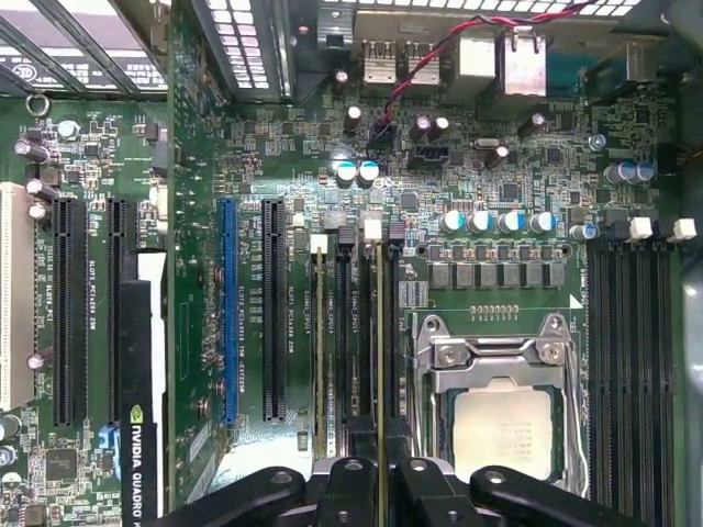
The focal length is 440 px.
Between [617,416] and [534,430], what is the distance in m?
0.041

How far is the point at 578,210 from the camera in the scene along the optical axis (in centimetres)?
19.4

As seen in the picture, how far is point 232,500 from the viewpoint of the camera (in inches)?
3.73

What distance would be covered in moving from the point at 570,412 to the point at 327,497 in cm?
13.9

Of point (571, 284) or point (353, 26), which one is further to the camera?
point (571, 284)

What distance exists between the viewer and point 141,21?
12.3 cm

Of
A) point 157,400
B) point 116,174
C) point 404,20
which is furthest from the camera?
point 116,174

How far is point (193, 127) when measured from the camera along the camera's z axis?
129mm

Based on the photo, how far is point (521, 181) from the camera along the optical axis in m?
0.194

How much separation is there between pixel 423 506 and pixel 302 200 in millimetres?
127

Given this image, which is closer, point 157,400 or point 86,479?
point 157,400

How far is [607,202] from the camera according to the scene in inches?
7.76

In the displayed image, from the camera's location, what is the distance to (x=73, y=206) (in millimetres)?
169

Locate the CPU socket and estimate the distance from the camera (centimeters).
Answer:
(501, 412), 18.3 centimeters

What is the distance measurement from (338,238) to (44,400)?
0.449ft

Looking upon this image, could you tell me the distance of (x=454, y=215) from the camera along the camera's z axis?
182 mm

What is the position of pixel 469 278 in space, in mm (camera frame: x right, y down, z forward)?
(50, 4, 184)

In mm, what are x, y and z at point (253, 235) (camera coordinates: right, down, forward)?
(-41, -14, 183)
